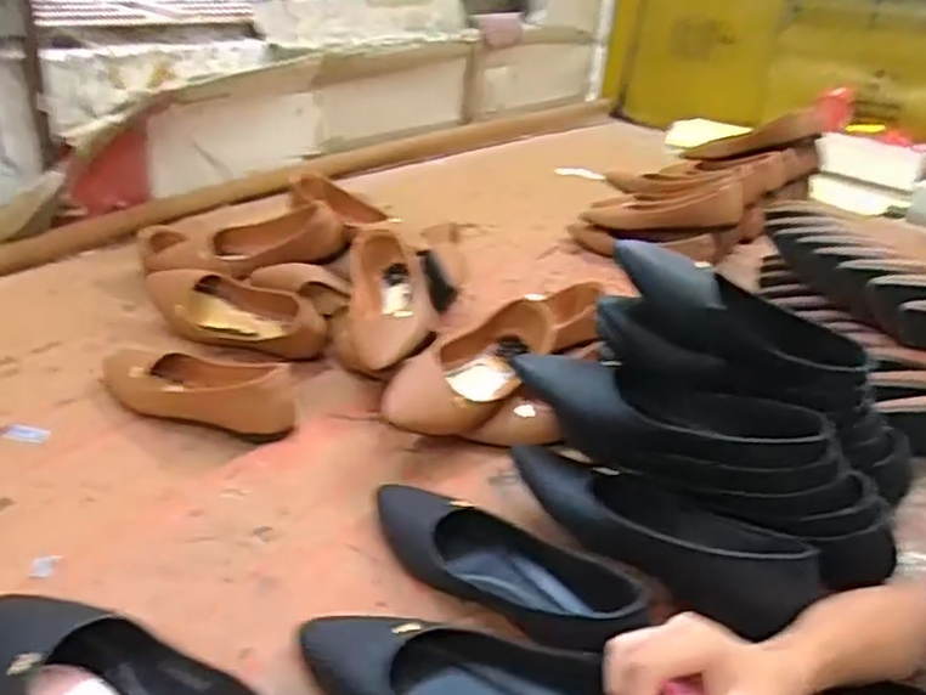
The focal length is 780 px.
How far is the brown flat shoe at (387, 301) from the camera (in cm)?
88.9
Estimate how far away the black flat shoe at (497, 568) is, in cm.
61.2
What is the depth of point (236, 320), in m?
0.926
